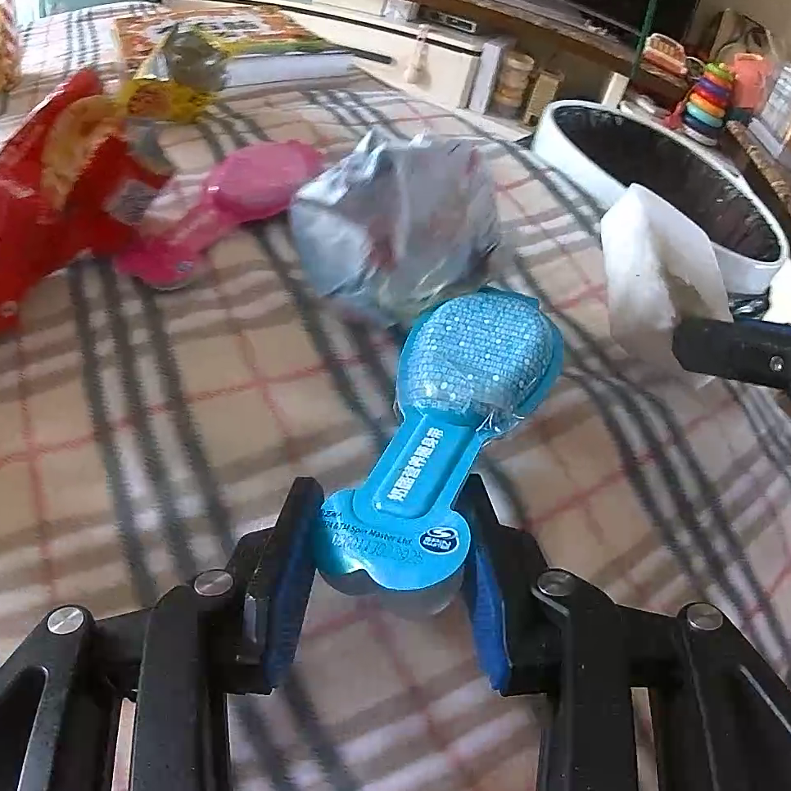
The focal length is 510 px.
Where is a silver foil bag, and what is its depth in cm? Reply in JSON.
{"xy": [400, 227], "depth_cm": 14.2}
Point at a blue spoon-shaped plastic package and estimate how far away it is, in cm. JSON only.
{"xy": [457, 382], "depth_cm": 12.4}
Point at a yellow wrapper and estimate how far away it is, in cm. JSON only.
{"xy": [178, 79], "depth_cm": 22.2}
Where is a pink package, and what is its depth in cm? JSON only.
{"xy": [236, 202], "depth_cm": 19.0}
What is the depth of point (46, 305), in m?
0.155
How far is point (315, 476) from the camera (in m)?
0.140
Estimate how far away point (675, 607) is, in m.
0.131
